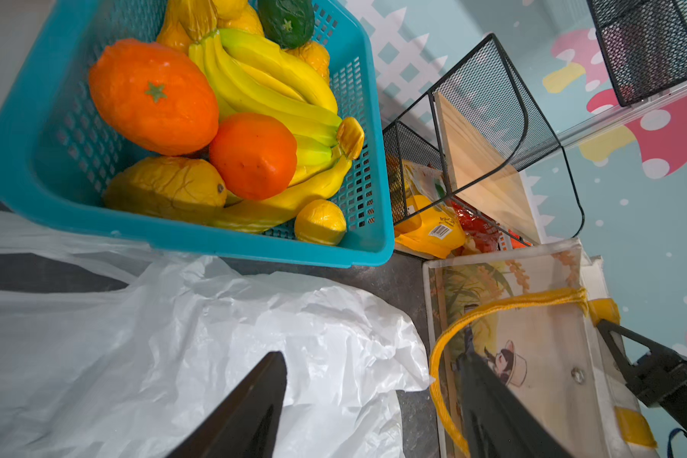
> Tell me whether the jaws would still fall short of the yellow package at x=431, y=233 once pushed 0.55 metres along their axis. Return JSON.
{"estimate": false}
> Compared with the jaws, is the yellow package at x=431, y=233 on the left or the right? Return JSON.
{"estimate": "right"}
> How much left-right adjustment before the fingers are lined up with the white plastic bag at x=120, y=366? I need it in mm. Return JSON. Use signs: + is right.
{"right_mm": -172}
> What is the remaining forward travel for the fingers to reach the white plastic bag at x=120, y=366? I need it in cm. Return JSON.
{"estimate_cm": 5.7}
